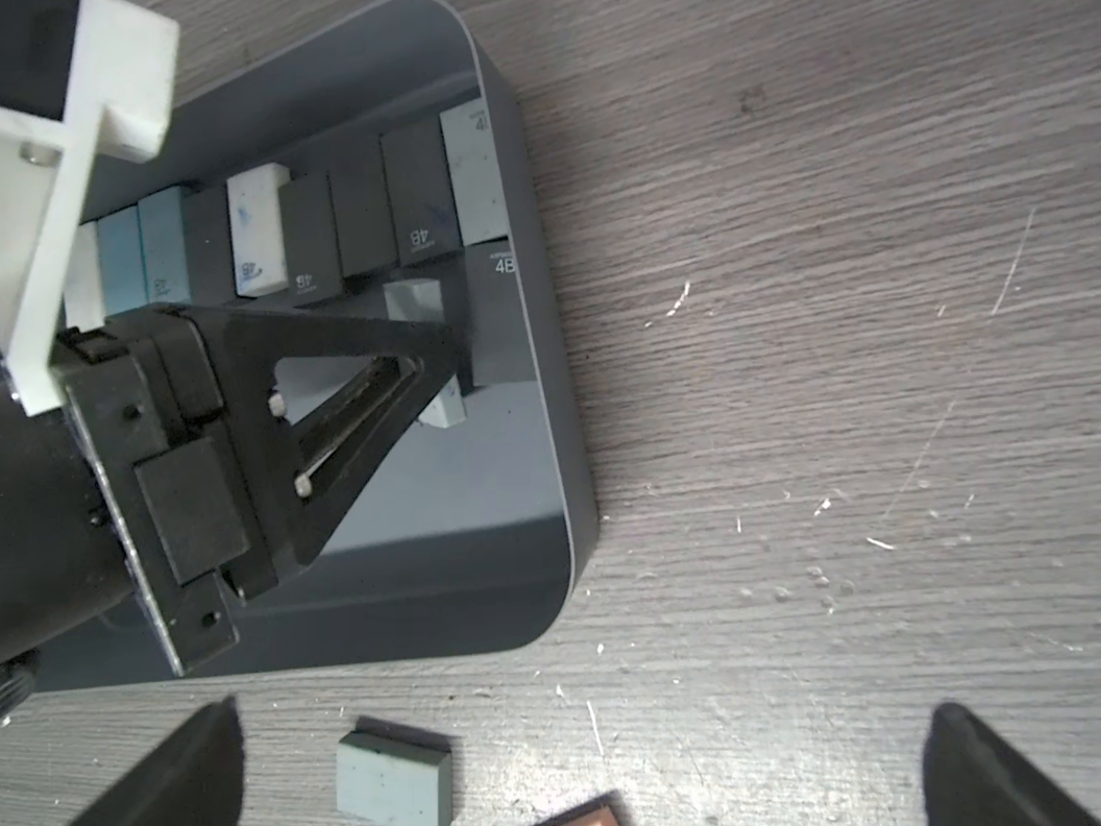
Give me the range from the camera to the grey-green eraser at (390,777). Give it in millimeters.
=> Depth: 259 mm.
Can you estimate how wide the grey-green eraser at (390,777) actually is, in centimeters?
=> I'd say 2.9 cm.
